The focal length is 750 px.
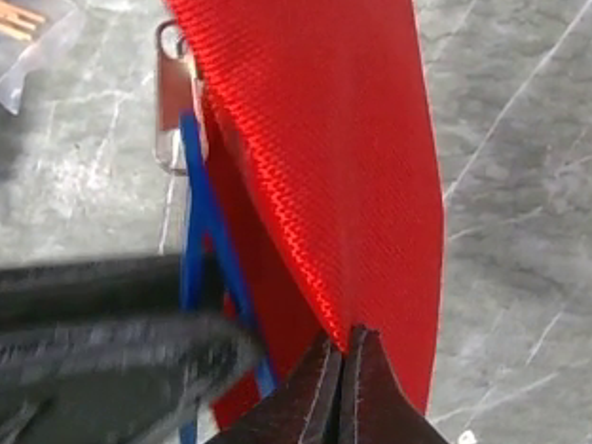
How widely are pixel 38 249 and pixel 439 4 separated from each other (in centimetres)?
23.8

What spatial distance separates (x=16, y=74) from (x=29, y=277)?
0.283 m

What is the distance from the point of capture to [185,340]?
0.132 m

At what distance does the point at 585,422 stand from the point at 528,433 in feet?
0.092

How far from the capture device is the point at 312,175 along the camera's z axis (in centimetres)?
12.1

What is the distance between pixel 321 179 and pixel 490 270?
239 millimetres

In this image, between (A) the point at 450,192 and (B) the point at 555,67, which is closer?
(B) the point at 555,67

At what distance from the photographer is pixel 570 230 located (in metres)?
0.330

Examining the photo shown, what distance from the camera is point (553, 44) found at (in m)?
0.318

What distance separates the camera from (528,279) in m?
0.339

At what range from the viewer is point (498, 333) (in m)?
0.348

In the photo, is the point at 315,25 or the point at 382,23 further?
the point at 382,23

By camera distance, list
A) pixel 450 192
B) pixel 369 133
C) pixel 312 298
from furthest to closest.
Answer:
pixel 450 192, pixel 369 133, pixel 312 298

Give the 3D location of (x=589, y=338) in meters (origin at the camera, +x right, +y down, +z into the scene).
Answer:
(0.138, 0.055, 0.337)

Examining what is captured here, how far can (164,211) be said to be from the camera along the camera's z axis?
0.381 m

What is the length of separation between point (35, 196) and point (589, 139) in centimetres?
27.5

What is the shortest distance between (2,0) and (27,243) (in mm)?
121

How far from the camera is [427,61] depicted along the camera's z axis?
333 millimetres

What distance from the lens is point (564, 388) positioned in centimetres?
34.4

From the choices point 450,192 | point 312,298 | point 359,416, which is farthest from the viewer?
point 450,192

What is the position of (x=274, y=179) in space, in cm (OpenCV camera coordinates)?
(-0.3, -0.6, 11.4)

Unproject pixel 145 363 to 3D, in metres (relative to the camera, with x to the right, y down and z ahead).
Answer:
(-0.026, 0.024, 0.131)
